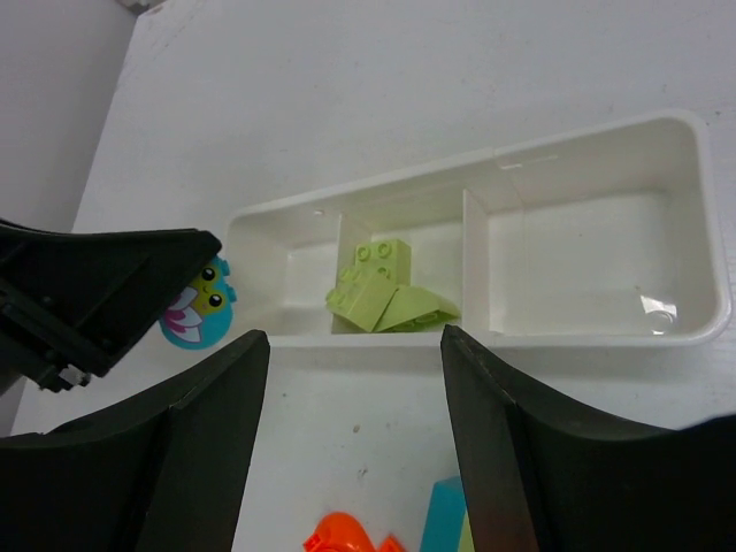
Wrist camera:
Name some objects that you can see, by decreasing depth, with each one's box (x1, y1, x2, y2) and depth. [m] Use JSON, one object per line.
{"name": "green toy block", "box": [355, 239, 412, 285], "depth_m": 0.286}
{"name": "green toy block", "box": [374, 286, 460, 332], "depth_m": 0.257}
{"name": "green toy block", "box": [325, 267, 397, 332], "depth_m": 0.254}
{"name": "white plastic organizer tray", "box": [225, 110, 730, 347], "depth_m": 0.241}

